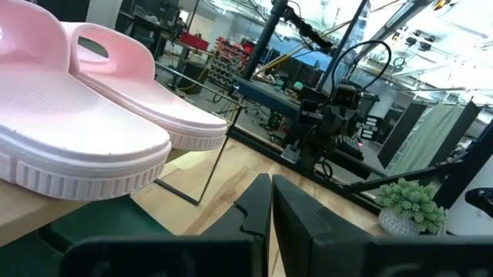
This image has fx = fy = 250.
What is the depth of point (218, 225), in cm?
6.3
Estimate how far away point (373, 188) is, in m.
0.697
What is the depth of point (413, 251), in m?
0.035
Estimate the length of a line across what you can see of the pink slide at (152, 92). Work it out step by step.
Real span ≈ 15.1 cm
Edges: (65, 29), (221, 142)
Apparent span = √((221 - 65)² + (142 - 29)²) = 193 px
